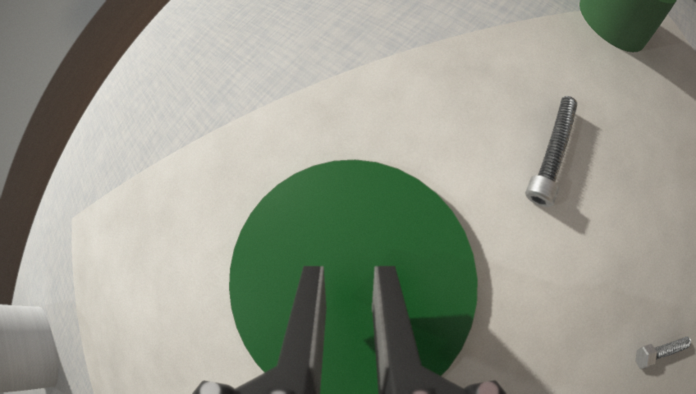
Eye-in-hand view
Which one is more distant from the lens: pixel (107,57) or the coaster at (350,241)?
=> pixel (107,57)
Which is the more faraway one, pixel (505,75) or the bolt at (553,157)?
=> pixel (505,75)
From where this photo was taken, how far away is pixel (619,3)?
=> roughly 3.3 inches
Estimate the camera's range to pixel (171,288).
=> roughly 5.5 inches
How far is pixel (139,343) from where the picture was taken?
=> roughly 5.5 inches
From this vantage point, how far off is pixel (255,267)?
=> roughly 5.0 inches
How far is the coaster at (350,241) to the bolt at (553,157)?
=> roughly 3.4 inches
